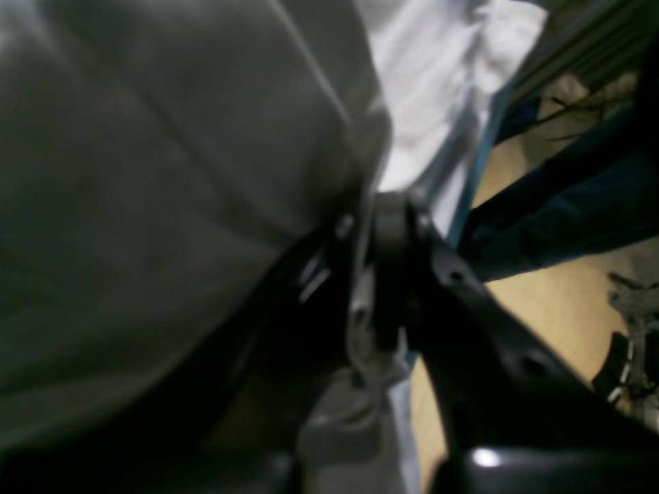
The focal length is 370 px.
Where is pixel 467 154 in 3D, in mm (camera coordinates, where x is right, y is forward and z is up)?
(91, 235, 60)

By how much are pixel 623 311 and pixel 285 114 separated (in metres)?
1.910

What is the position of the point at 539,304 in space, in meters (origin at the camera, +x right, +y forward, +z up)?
(0.802, 1.330, -0.220)

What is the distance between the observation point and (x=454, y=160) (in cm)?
21.8

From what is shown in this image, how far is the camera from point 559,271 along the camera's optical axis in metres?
1.421

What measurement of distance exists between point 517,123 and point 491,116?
55.9cm

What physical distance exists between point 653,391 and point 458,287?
1.824 m

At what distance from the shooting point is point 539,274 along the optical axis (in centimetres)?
137.0

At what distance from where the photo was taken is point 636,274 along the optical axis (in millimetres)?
1647

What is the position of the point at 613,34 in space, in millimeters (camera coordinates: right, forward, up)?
(452, 538, 341)

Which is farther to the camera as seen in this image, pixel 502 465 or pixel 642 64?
pixel 642 64

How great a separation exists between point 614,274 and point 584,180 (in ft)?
4.098

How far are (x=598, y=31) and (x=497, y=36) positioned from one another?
43.9 centimetres

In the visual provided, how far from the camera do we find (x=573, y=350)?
133.5 cm

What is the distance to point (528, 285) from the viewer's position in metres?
1.334

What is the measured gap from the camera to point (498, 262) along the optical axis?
89.8cm

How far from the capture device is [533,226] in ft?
2.506

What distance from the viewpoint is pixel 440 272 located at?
8.2cm

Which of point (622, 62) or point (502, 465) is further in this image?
point (622, 62)

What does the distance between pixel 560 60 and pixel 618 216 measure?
294mm

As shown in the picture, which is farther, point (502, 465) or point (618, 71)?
point (618, 71)
